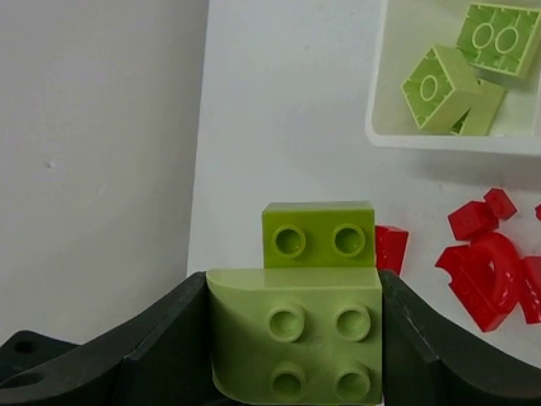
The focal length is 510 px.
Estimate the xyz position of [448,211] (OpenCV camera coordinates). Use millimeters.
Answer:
(109, 5, 299)

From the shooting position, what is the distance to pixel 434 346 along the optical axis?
0.278ft

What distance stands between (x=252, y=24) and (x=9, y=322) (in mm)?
466

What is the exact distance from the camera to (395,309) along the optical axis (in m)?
0.106

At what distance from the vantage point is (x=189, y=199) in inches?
29.61

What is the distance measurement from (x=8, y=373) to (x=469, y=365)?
6.69 inches

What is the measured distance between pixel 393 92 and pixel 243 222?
29.0cm

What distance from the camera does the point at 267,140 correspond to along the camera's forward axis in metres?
0.505

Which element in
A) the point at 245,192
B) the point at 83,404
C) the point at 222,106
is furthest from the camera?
the point at 222,106

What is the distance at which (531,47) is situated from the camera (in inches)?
9.04

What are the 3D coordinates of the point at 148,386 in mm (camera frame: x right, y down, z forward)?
(-20, 30, 84)

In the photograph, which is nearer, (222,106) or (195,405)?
(195,405)

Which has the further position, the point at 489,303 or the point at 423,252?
the point at 423,252

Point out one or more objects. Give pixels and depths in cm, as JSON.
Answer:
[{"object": "tray", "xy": [463, 143], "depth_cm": 21.6}, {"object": "stacked lime brick", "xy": [302, 345], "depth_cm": 12.3}]

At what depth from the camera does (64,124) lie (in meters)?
0.666

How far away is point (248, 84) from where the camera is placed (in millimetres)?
551

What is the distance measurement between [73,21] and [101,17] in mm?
36

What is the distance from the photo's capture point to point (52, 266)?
66.5cm
